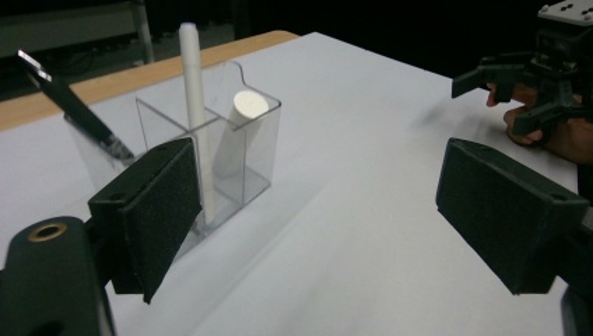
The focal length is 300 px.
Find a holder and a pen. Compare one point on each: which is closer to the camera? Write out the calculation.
Holder: pixel (210, 153), depth: about 19.1 cm
Pen: pixel (74, 105), depth: about 16.0 cm
Comparison: 16.0 < 19.1
Closer: pen
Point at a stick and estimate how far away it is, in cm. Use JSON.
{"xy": [195, 98], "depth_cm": 21.5}
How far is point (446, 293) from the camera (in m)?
0.223
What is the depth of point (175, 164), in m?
0.085
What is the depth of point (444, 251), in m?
0.253
